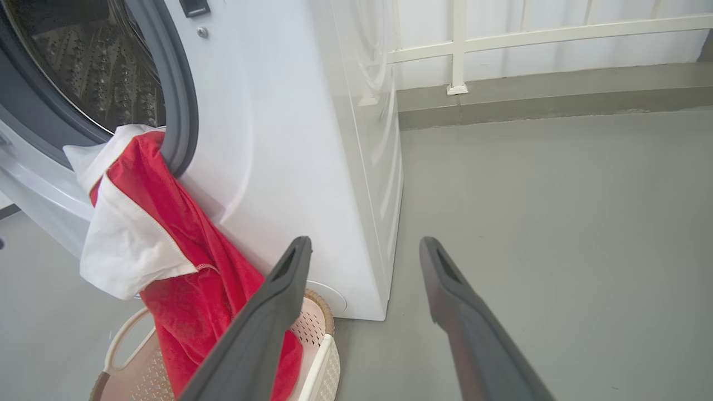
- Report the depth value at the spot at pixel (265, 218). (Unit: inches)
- That's 12.2 in.
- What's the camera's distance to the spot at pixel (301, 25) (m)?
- It's roughly 0.186 m from the lens.
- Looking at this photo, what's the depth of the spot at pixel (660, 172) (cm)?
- Its depth is about 57.9 cm.
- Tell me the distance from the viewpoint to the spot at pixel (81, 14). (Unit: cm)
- Its depth is about 45.4 cm.
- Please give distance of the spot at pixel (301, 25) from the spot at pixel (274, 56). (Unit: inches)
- About 1.2 in, straight-line.
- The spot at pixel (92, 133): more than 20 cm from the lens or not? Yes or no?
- yes
